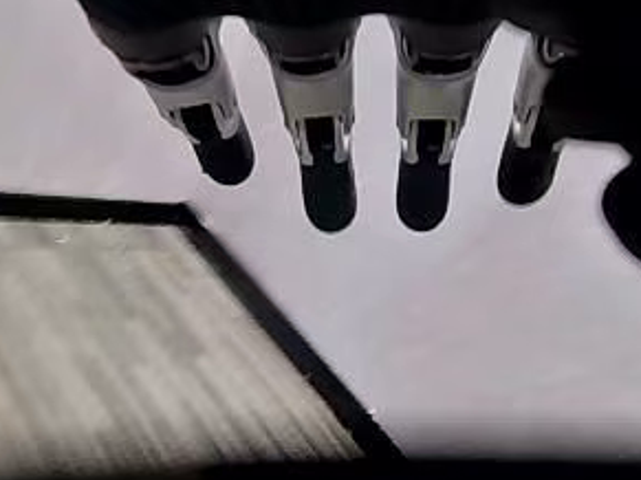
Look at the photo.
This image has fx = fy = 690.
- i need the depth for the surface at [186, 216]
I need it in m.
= 1.166
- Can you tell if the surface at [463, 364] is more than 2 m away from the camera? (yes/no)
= No
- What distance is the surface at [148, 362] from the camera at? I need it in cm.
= 85.6
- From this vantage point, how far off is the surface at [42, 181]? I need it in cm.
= 100.6
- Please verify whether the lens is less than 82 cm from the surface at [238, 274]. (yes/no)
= No
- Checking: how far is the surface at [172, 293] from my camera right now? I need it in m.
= 0.990
